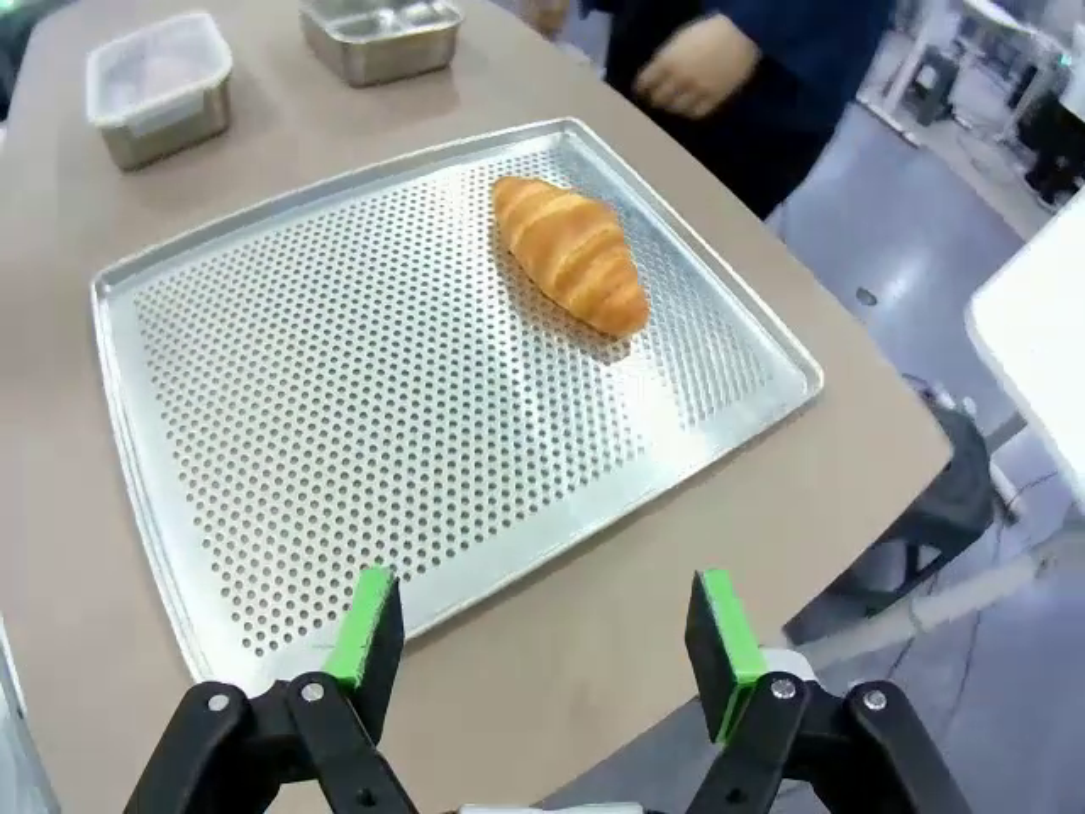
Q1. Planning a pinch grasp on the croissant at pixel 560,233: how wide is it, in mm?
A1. 66 millimeters

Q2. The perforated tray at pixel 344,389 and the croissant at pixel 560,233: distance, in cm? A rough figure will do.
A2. 16 centimeters

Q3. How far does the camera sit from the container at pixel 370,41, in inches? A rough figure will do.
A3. 17 inches

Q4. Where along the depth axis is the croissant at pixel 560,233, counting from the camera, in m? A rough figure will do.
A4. 0.36 meters

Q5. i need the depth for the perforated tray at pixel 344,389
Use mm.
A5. 332 millimeters

